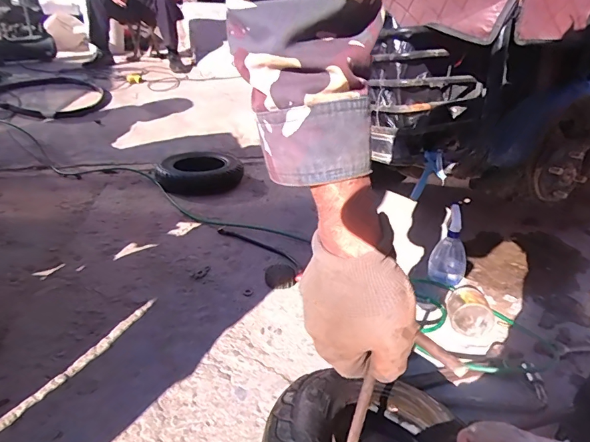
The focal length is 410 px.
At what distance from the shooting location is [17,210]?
1296 millimetres

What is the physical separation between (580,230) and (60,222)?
1594 millimetres

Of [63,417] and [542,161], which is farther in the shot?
[542,161]

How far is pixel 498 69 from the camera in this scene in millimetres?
810

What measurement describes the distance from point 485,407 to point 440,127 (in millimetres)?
590

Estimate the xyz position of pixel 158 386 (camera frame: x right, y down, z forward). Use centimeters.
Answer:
(-23.5, 28.6, 70.9)

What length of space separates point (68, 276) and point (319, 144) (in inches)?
37.19

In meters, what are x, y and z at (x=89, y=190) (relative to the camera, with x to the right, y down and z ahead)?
(-0.764, -0.113, 1.523)

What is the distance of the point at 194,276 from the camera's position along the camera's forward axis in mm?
1036

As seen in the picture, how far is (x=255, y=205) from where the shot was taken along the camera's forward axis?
1427 millimetres

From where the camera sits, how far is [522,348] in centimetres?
82.5

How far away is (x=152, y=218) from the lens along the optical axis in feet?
4.365

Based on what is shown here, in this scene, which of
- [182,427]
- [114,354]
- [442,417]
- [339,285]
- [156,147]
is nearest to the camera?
[339,285]

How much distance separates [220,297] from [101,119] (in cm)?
152.9

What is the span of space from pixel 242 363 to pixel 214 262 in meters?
0.386

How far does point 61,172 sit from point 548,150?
65.79 inches

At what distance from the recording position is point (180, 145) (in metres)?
1.925

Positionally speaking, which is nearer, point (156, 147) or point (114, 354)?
point (114, 354)

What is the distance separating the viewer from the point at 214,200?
1.492 metres

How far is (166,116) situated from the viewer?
2.222m

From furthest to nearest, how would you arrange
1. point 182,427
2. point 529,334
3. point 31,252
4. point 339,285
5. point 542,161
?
point 31,252, point 542,161, point 529,334, point 182,427, point 339,285

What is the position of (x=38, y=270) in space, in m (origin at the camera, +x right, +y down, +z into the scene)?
(-0.641, 0.124, 1.024)

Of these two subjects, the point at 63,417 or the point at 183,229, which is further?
the point at 183,229
